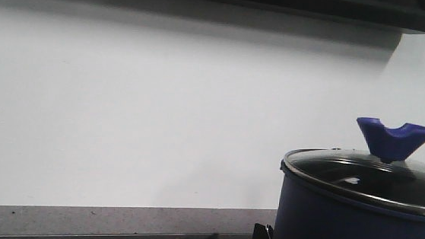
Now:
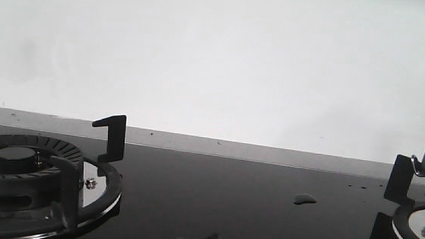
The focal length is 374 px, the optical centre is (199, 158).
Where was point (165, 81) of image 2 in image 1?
[23, 154]
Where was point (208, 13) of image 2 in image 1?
[65, 82]
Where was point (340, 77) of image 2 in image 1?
[205, 136]
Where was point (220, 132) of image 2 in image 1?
[93, 199]
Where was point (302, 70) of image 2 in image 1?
[169, 132]
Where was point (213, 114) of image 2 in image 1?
[83, 182]
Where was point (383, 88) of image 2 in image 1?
[245, 143]
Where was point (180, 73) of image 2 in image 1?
[40, 144]
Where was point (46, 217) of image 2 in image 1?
out of view
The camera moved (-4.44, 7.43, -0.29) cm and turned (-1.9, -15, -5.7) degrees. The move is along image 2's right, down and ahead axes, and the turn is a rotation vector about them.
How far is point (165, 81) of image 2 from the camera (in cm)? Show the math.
In image 1: (23, 154)
Lens distortion: small
Corrected for the turn = (23, 154) rotated by (1.9, 15, 5.7) degrees = (133, 131)
Parallax in y = 131 − 81 = 50 px
Pixels from centre = 131 − 158 = -27 px
Depth = (focal length × move down − pixels from centre × move ahead) / parallax = (374 × 7.43 − (-27) × (-0.29)) / 50 = (2778.82 − 7.83) / 50 = 2770.99 / 50 = 55.4 cm
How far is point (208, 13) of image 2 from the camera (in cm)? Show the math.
In image 1: (65, 82)
Lens distortion: small
Corrected for the turn = (65, 82) rotated by (1.9, 15, 5.7) degrees = (176, 66)
Parallax in y = 66 − 13 = 53 px
Pixels from centre = 66 − 158 = -92 px
Depth = (focal length × move down − pixels from centre × move ahead) / parallax = (374 × 7.43 − (-92) × (-0.29)) / 53 = (2778.82 − 26.68) / 53 = 2752.14 / 53 = 51.9 cm
